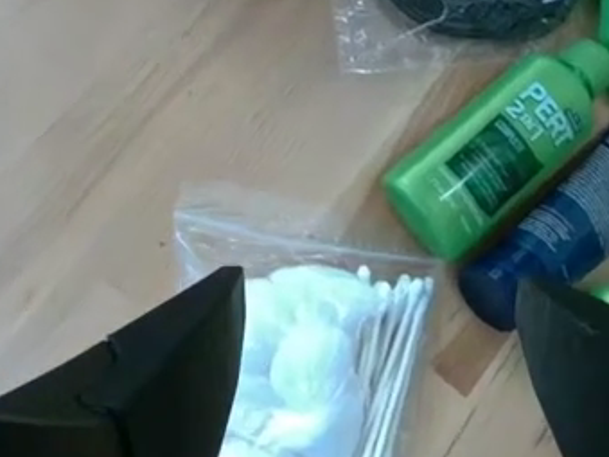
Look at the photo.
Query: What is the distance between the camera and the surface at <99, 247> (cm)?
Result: 18.9 cm
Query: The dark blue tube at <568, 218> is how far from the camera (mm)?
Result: 204 mm
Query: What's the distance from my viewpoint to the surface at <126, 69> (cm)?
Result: 19.0 cm
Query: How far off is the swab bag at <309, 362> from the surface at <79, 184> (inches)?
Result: 3.6 in
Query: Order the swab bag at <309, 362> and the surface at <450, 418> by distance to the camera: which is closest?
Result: The swab bag at <309, 362>
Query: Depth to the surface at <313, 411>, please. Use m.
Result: 0.173 m
